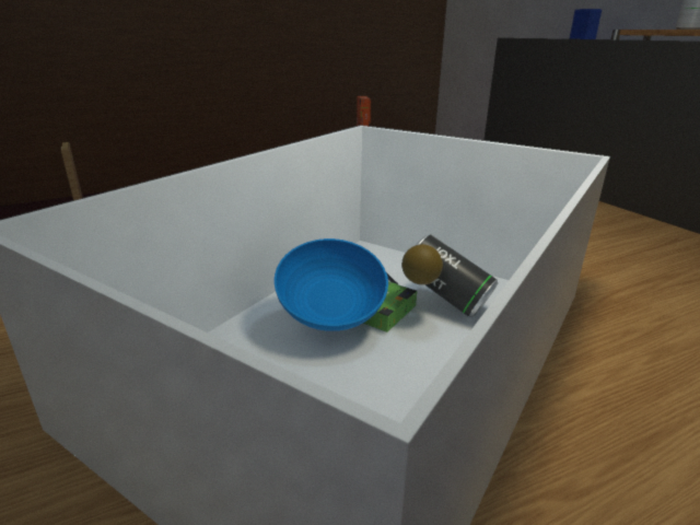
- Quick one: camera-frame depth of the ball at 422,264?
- Approximately 608 mm.
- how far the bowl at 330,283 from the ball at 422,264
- Approximately 139 mm.
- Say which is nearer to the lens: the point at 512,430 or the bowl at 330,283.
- The point at 512,430.
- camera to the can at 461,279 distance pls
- Approximately 642 mm.
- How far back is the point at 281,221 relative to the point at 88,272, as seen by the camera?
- Approximately 235 mm.
